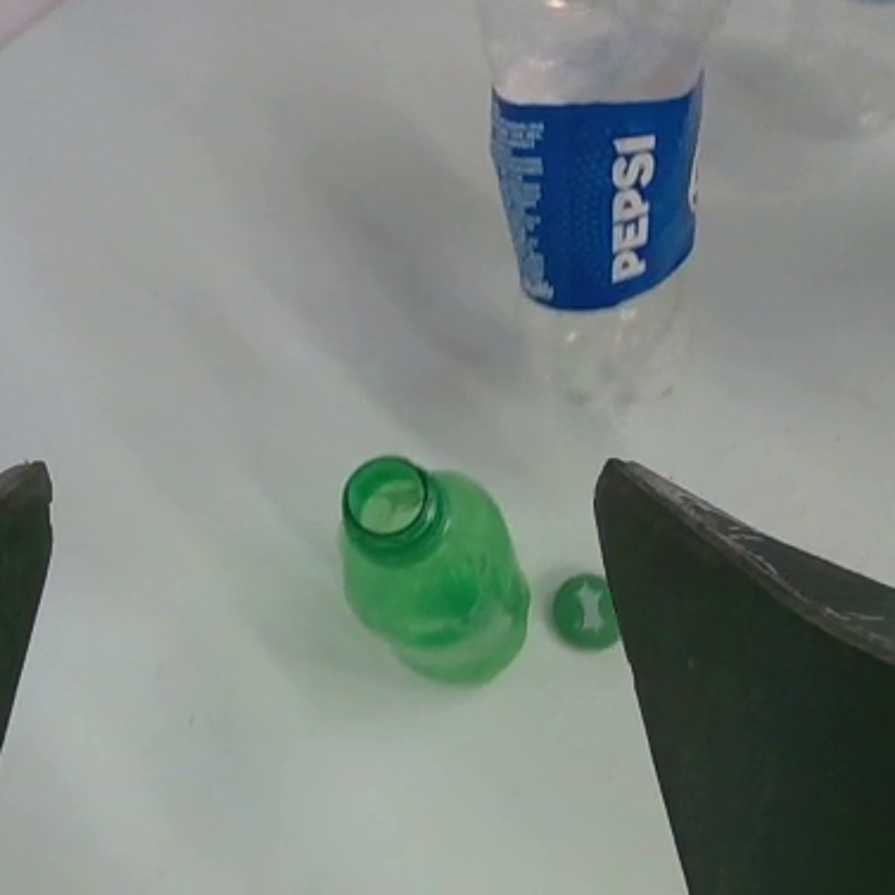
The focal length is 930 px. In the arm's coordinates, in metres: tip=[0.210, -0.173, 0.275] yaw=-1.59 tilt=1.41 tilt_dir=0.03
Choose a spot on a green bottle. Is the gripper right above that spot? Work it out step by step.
Green bottle: at (435, 580)
Spot straight below the gripper: (510, 732)
Gap right in the picture: about -0.005 m
Gap up in the picture: about 0.026 m
Picture right, in the arm's axes = (cos(yaw), sin(yaw)) = (cos(-1.59), sin(-1.59)) = (-0.019, -1.000)
Picture up, in the arm's axes = (-sin(yaw), cos(yaw)) = (1.000, -0.019)
Move = gap right * picture right + gap up * picture up = -0.005 * (-0.019, -1.000) + 0.026 * (1.000, -0.019) = (0.026, 0.005) m
New position = tip + move = (0.210, -0.173) + (0.026, 0.005) = (0.236, -0.168) m
Length of the move = sqrt(0.026^2 + 0.005^2) = 0.026 m
Lined up (within 0.02 m)? 0.026 >= 0.02, so no
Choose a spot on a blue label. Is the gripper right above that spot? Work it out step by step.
Blue label: at (599, 176)
Spot straight below the gripper: (510, 732)
Gap right in the picture: about 0.059 m
Gap up in the picture: about 0.130 m
Picture right, in the arm's axes = (cos(yaw), sin(yaw)) = (cos(-1.59), sin(-1.59)) = (-0.019, -1.000)
Picture up, in the arm's axes = (-sin(yaw), cos(yaw)) = (1.000, -0.019)
Move = gap right * picture right + gap up * picture up = 0.059 * (-0.019, -1.000) + 0.130 * (1.000, -0.019) = (0.129, -0.061) m
New position = tip + move = (0.210, -0.173) + (0.129, -0.061) = (0.339, -0.234) m
Length of the move = sqrt(0.129^2 + (-0.061)^2) = 0.143 m
Lined up (within 0.02 m)? 0.143 >= 0.02, so no
